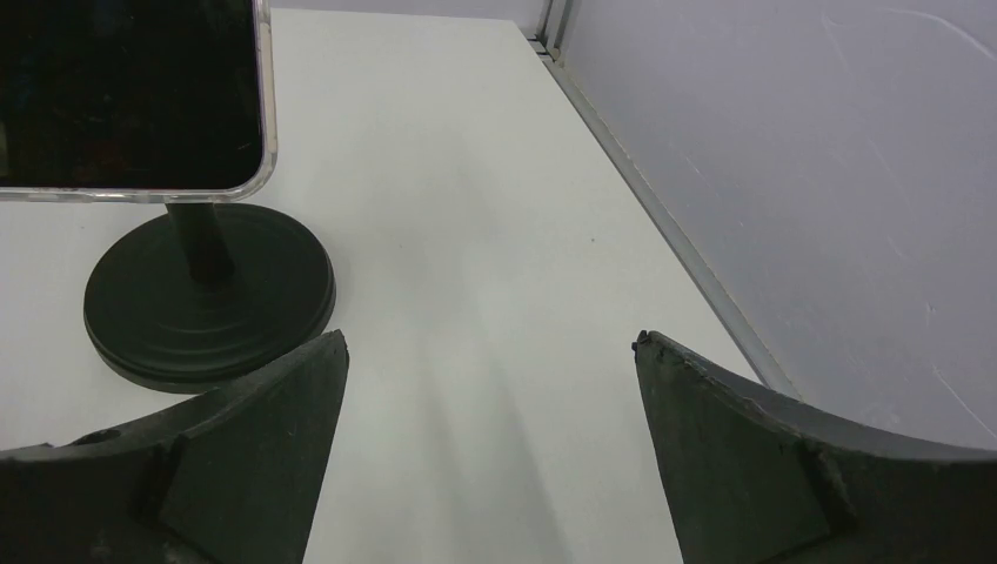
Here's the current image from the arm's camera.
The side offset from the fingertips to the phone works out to 8.3 centimeters left.
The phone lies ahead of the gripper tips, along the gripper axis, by 2.4 centimeters.
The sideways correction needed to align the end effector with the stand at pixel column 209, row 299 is 13.6 centimeters left.
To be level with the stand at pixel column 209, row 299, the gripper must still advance 6.6 centimeters.
